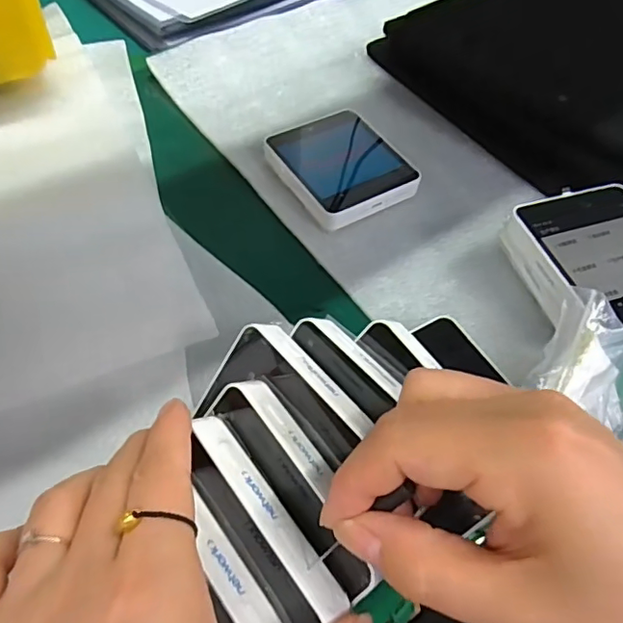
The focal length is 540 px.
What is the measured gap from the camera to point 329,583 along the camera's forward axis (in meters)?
0.19

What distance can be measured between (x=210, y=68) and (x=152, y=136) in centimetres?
10.1

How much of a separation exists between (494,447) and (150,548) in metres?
0.10

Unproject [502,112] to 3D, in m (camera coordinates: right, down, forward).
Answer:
(0.148, -0.154, 0.419)

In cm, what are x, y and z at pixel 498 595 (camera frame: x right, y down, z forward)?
(5.2, 7.9, 14.9)

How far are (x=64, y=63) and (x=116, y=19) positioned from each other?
12.7cm

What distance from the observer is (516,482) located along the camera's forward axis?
142mm

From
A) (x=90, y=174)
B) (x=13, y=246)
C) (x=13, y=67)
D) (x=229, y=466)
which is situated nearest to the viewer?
(x=229, y=466)

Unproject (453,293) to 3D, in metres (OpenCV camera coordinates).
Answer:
(0.093, -0.012, 0.356)

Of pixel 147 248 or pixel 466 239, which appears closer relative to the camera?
pixel 147 248

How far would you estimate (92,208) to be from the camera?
358mm

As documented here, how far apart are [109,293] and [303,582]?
21.2 centimetres

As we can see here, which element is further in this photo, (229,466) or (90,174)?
(90,174)

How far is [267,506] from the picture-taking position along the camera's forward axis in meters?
0.20

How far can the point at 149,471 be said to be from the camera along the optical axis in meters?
0.18

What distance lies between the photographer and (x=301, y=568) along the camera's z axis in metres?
0.19

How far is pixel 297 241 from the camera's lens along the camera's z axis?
37.9 cm

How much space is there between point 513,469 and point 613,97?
0.35m

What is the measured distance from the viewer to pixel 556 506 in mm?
140

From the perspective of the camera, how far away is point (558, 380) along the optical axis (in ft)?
0.80

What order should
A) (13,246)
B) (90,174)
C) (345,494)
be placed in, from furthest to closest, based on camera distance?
(90,174) → (13,246) → (345,494)

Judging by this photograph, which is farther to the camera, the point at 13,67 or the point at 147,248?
the point at 13,67

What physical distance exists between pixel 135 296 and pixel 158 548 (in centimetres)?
19.5
